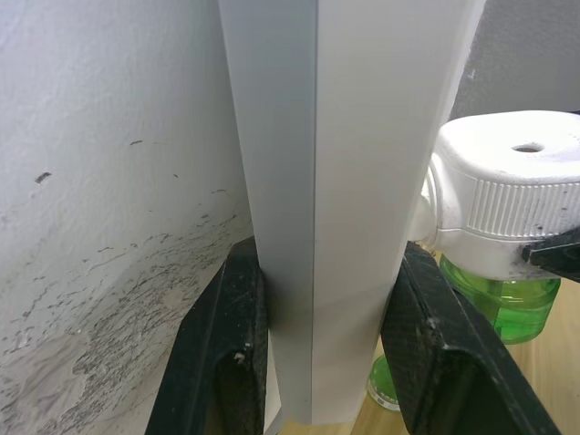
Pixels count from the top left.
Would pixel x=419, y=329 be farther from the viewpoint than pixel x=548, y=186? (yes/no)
no
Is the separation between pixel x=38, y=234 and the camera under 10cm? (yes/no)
yes
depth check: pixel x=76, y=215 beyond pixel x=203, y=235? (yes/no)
no
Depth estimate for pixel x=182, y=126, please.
8.9cm
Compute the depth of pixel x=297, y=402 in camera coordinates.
10.6cm
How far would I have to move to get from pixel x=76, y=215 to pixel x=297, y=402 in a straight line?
7.9cm
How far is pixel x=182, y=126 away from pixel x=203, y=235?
3.4cm
